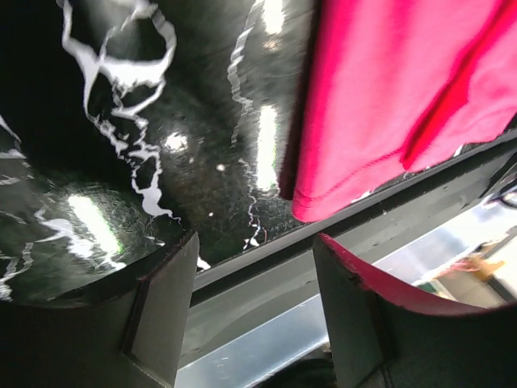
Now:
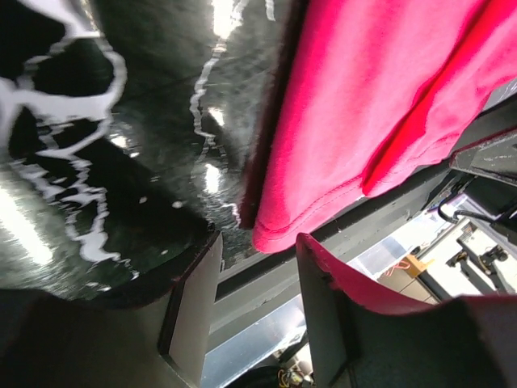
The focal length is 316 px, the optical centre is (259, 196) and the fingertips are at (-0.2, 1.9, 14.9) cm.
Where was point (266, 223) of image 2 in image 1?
[303, 191]
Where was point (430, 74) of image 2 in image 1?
[470, 39]
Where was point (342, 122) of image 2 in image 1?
[375, 90]
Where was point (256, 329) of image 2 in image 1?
[302, 311]
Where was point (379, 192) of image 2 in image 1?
[420, 166]
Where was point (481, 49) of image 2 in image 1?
out of view
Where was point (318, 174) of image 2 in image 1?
[355, 145]
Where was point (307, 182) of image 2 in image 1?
[342, 152]
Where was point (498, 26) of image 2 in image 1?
out of view
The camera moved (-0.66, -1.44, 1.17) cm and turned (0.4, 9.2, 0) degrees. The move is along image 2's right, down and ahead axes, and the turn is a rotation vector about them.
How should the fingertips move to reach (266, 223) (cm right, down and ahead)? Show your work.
In image 1: (303, 191)
Lens distortion: small
With the camera's turn undone = (303, 191) rotated by (-0.4, -9.2, 0) degrees = (252, 193)
Disparity in y = 193 - 223 = -30 px
Pixels from centre = 193 - 196 = -3 px
Depth = (focal length × move down - pixels from centre × move ahead) / disparity = (316 × (-1.44) - (-3) × 1.17) / (-30) = (-455.04 - (-3.51)) / (-30) = -451.53 / (-30) = 15.1 cm
Right of the camera = (x - centre x) × depth / focal length = (266 - 259) × 15.1 / 316 = 0.3 cm
Down from the camera = (y - centre y) × depth / focal length = (223 - 196) × 15.1 / 316 = 1.3 cm
Offset = (right, down, depth) - fingertips = (0.3, 1.3, 15.1) - (-0.2, 1.9, 14.9) = (0.5, -0.6, 0.2) cm
Would closing now pinch that exact spot? maybe
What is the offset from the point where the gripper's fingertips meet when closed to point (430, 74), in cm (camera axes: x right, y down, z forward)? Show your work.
In image 1: (470, 39)
Lens distortion: small
With the camera's turn undone = (470, 39) rotated by (-0.4, -9.2, 0) degrees = (403, 55)
Disparity in x = 403 - 430 = -27 px
Pixels from centre = 403 - 259 = 144 px
Depth = (focal length × move right - pixels from centre × move ahead) / disparity = (316 × (-0.66) - 144 × 1.17) / (-27) = (-208.56 - 168.48) / (-27) = -377.04 / (-27) = 14.0 cm
Right of the camera ≈ 7.7 cm
Down from the camera ≈ -5.5 cm
Offset = (right, down, depth) - fingertips = (7.7, -5.5, 14.0) - (-0.2, 1.9, 14.9) = (7.9, -7.4, -0.9) cm
Would closing now pinch that exact spot? no
